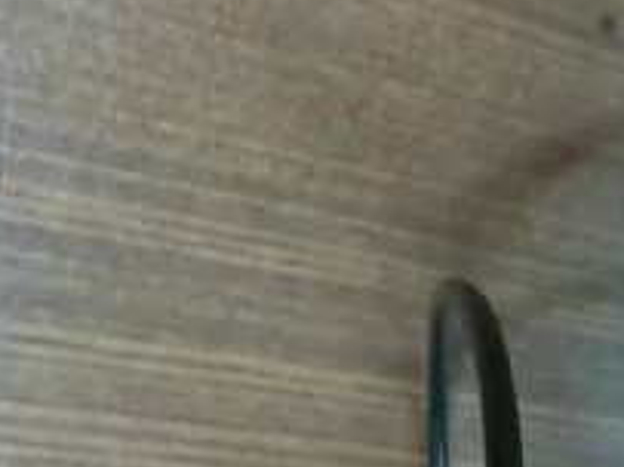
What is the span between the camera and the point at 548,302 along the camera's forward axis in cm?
17.7

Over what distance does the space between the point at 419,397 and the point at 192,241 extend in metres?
0.048

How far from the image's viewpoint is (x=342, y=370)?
0.174m

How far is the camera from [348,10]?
0.162m

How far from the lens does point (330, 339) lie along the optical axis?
17.3 cm

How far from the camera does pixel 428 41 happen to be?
0.165m

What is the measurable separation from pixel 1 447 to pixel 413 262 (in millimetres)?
71

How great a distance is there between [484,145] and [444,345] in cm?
3.6

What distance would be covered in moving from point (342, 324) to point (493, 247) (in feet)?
0.096

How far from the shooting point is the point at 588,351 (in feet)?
0.592

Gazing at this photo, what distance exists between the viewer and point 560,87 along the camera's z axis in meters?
0.170

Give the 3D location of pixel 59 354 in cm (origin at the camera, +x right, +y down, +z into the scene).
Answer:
(-3.8, 1.9, 16.7)

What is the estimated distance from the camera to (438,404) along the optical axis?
0.577ft

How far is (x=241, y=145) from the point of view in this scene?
6.46 inches

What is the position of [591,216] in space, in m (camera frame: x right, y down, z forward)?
(0.051, -0.003, 0.175)

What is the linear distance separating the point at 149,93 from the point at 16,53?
0.063 feet

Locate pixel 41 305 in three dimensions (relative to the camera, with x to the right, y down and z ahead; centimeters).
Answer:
(-4.0, 1.1, 16.5)
